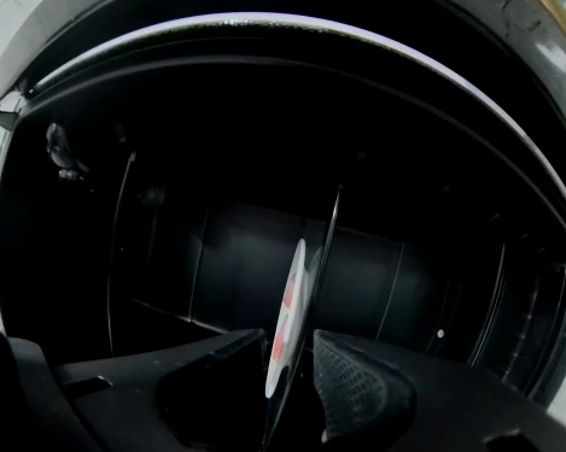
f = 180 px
measured depth of the spot at pixel [192, 240] ... 35.2 centimeters
the spot at pixel [279, 244] depth value ... 34.2 centimeters
straight-line distance the spot at pixel [378, 281] to the spot at pixel [225, 230] ... 32.6 centimeters
3D dist the spot at pixel [279, 244] to the spot at pixel [406, 301] ... 30.5 centimeters
Euclidean the spot at pixel [192, 240]–the spot at pixel [291, 236] ... 20.3 centimeters
the spot at pixel [216, 328] depth ... 33.9 centimeters
